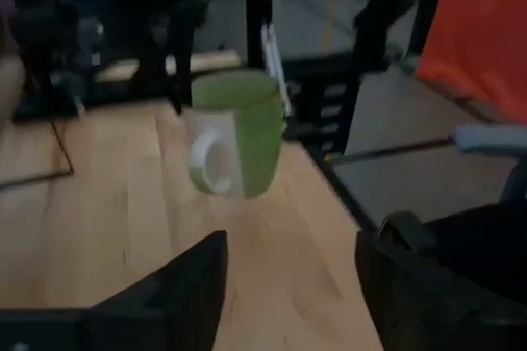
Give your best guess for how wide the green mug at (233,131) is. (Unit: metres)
0.086 metres

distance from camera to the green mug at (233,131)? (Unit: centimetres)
27.1 centimetres

